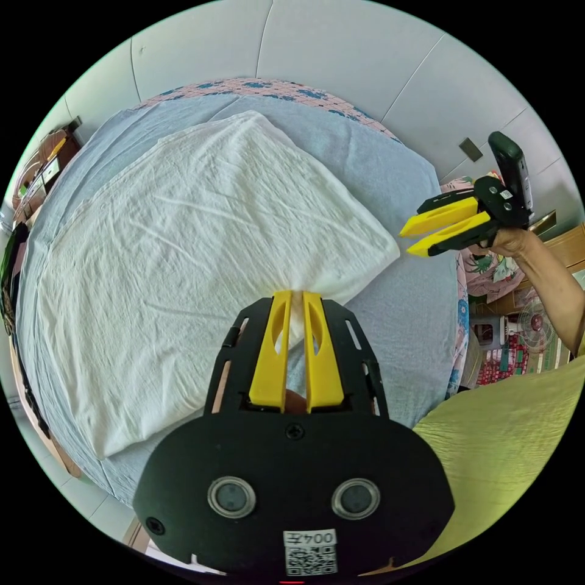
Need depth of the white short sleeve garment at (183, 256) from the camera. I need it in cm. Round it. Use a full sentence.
Along the camera's viewing axis, the white short sleeve garment at (183, 256) is 20 centimetres out.
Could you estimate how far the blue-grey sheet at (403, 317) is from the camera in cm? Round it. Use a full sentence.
The z-distance from the camera to the blue-grey sheet at (403, 317) is 26 centimetres.
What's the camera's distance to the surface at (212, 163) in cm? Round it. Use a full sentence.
From the viewpoint of this photo, the surface at (212, 163) is 24 centimetres away.
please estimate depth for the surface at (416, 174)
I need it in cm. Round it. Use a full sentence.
The picture puts the surface at (416, 174) at a depth of 37 centimetres.
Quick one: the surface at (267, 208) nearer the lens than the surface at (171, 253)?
no
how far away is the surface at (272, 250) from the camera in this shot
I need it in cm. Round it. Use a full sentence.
The surface at (272, 250) has a depth from the camera of 23 centimetres.
